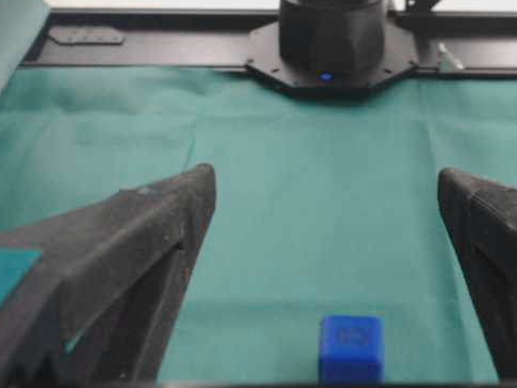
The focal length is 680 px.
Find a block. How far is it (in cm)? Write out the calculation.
Location: (352, 347)
Endpoints: (319, 349), (383, 349)
Apparent span = 383 - 319 = 64 px
Physical span: about 3.8 cm
Depth = focal length * physical span / apparent span = 680 * 3.8 / 64 = 40.4 cm
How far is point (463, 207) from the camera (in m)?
0.152
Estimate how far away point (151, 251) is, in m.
0.120
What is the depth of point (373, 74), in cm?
74.0
